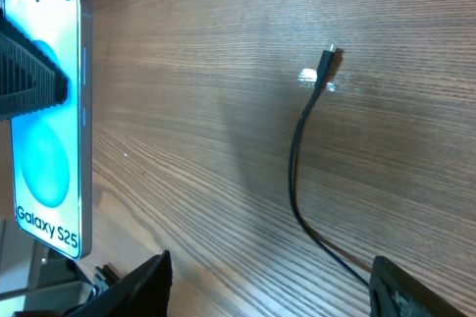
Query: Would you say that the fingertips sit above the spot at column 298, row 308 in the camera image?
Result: yes
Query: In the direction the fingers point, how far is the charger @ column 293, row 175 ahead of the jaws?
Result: about 206 millimeters
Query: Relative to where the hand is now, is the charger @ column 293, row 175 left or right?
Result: right
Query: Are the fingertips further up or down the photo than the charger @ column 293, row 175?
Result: down
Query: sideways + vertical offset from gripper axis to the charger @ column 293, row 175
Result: 22 millimeters to the right, 78 millimeters down
